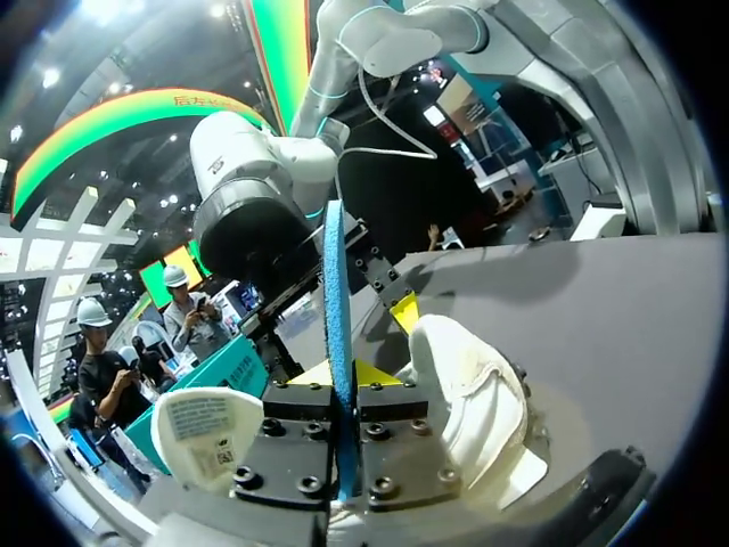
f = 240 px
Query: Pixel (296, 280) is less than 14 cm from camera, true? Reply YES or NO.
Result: NO
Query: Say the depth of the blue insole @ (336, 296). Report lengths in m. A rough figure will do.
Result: Looks like 0.09 m.
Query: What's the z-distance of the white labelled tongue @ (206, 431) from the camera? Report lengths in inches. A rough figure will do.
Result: Maybe 4 in.
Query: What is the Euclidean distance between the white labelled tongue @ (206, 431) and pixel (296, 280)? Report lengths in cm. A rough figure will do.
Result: It's about 13 cm.
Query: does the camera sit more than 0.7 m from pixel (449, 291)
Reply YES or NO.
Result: NO
